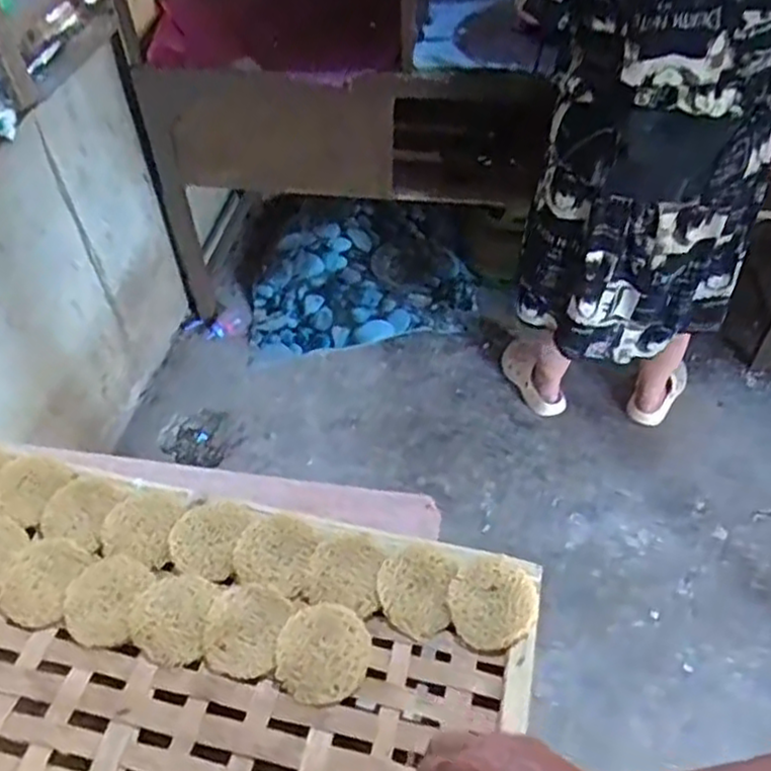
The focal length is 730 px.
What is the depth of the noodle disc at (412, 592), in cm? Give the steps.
Endpoints: (417, 543), (417, 640)
Real size ≈ 8.8 cm
Apparent size = 640 − 543 = 97 px
Depth = focal length × real size / apparent size = 730 × 8.8 / 97 = 66.2 cm
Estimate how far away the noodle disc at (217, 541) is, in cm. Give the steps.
Endpoints: (226, 501), (195, 575)
Real size ≈ 7.6 cm
Apparent size = √((226 − 195)² + (575 − 501)²) = 80 px
Depth = focal length × real size / apparent size = 730 × 7.6 / 80 = 69.3 cm
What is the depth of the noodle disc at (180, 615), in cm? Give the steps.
Endpoints: (173, 575), (173, 667)
Real size ≈ 8.2 cm
Apparent size = 667 − 575 = 92 px
Depth = focal length × real size / apparent size = 730 × 8.2 / 92 = 65.1 cm
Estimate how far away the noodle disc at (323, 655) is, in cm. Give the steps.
Endpoints: (323, 602), (323, 706)
Real size ≈ 8.9 cm
Apparent size = 706 − 602 = 104 px
Depth = focal length × real size / apparent size = 730 × 8.9 / 104 = 62.5 cm
